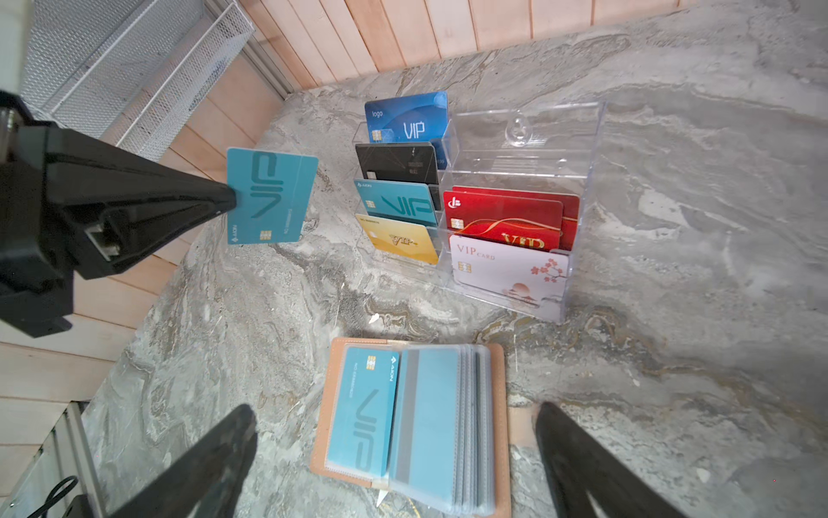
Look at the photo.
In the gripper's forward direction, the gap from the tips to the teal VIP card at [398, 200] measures 20.0 cm.
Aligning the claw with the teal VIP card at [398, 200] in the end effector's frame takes 0.6 cm right and 0.8 cm up.
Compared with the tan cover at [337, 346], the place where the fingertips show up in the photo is lower.
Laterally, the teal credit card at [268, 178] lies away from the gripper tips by 8.0 cm left.
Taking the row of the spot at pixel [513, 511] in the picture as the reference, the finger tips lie above it.
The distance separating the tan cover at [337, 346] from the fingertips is 19.6 cm.
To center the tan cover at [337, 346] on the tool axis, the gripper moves 5.2 cm left and 11.3 cm down.
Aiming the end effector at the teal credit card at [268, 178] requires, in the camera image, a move up.
